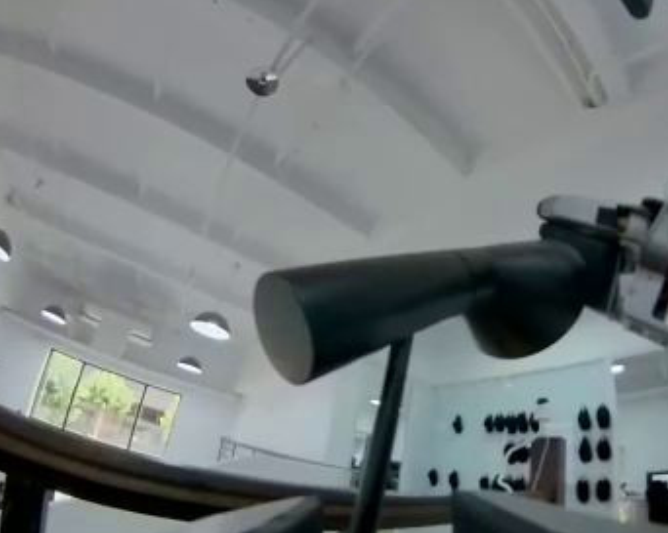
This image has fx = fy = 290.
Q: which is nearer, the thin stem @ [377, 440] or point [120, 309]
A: thin stem @ [377, 440]
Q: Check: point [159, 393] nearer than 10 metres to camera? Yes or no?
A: Yes
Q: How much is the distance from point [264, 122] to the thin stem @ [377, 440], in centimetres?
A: 354.6
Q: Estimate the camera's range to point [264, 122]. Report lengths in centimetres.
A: 318.1
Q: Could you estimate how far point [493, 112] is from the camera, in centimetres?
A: 237.4
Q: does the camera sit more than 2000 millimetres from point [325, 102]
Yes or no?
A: Yes
